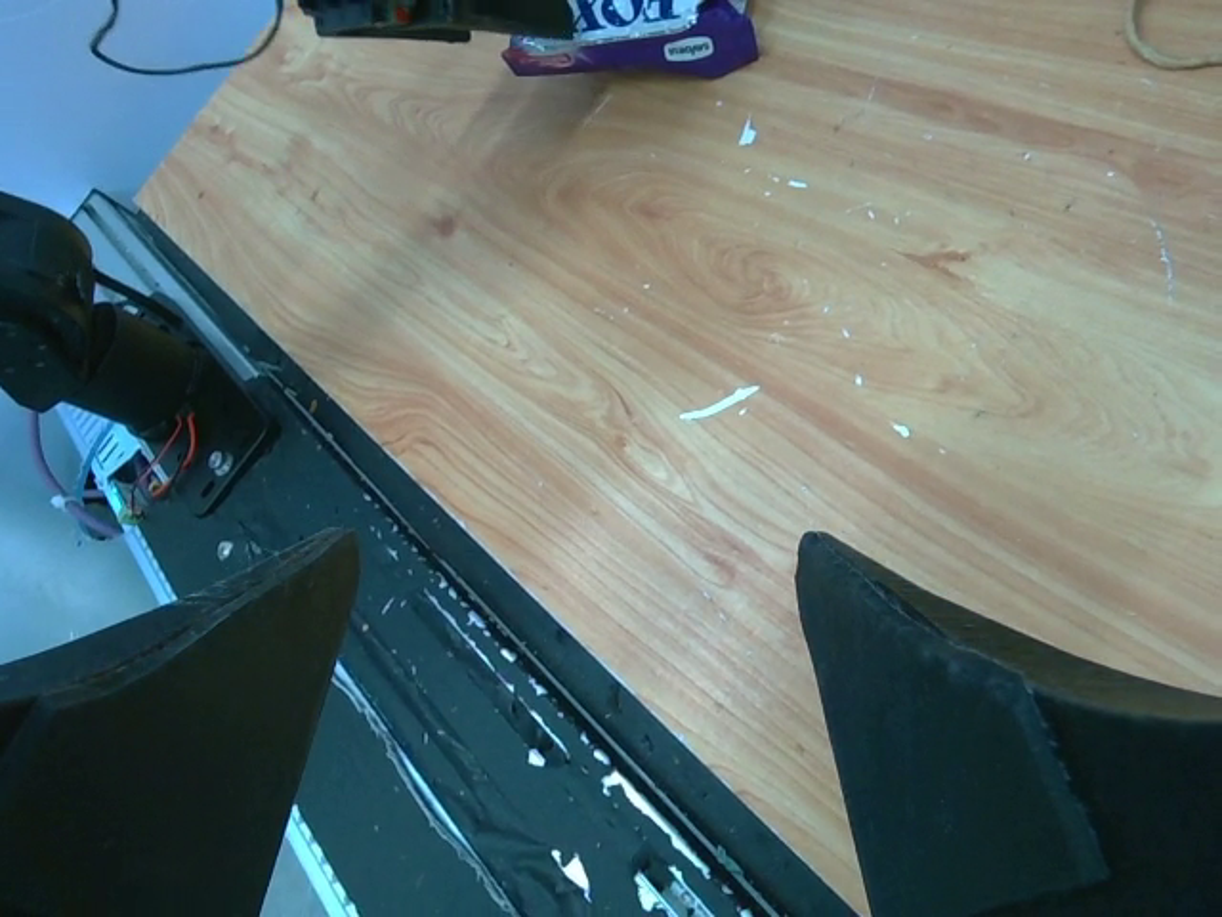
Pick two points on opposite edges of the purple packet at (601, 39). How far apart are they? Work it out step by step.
True size ≈ 12.1 cm
Endpoints: (512, 39), (755, 39)
Apparent size = 755 - 512 = 243 px
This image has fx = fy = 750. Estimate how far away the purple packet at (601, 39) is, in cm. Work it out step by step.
Depth = focal length · true size / apparent size = 750 · 12.1 / 243 = 37.3 cm
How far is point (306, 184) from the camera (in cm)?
49.9
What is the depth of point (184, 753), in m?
0.089
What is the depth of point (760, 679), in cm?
26.0
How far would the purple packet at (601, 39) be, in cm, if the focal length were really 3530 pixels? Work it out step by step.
Depth = focal length · true size / apparent size = 3530 · 12.1 / 243 = 175.8 cm
